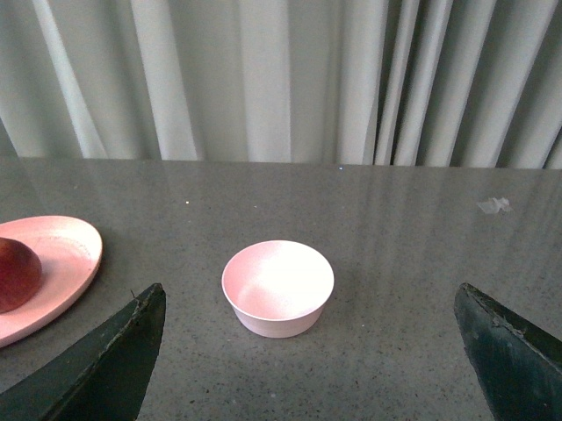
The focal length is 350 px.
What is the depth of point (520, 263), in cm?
44.8
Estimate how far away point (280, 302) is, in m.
0.378
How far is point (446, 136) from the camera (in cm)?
65.4
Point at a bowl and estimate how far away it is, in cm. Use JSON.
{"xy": [277, 281], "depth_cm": 39.6}
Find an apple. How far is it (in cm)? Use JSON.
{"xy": [20, 263], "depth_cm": 37.2}
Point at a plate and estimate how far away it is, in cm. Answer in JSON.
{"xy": [65, 241], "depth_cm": 46.6}
